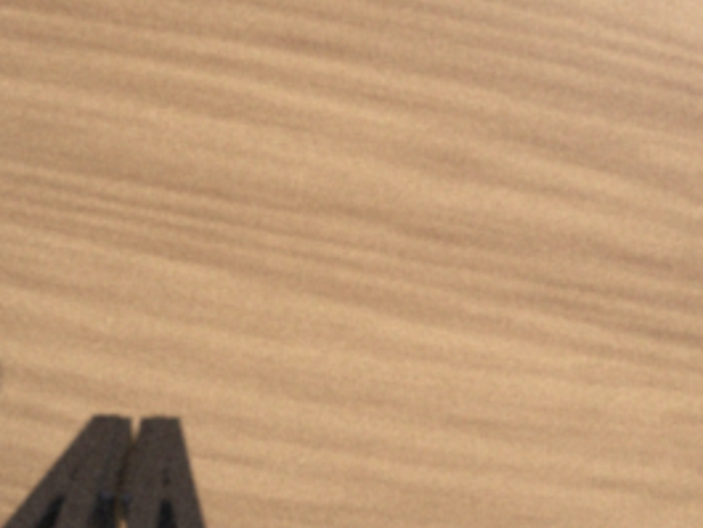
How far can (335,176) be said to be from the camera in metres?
0.14

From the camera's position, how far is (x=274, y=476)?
0.550 feet

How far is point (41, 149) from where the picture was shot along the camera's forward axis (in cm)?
13.6

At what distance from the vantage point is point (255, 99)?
0.445 ft

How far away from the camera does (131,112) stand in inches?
5.30

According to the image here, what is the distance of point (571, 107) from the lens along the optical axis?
14.1 cm

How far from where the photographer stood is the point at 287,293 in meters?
0.15

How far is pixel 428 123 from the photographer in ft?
0.46

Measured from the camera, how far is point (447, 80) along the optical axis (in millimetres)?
137
